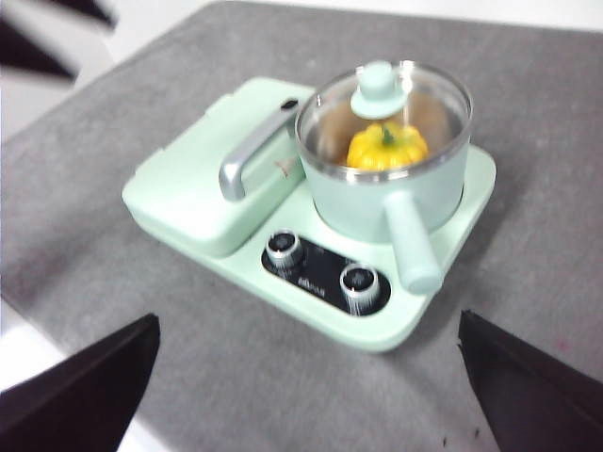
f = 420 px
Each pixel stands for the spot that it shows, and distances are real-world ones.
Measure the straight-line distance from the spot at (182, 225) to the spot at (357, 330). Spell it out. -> two hundred four millimetres
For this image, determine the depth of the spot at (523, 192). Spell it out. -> four hundred seventy-nine millimetres
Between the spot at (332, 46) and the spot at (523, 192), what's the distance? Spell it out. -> four hundred seventy millimetres
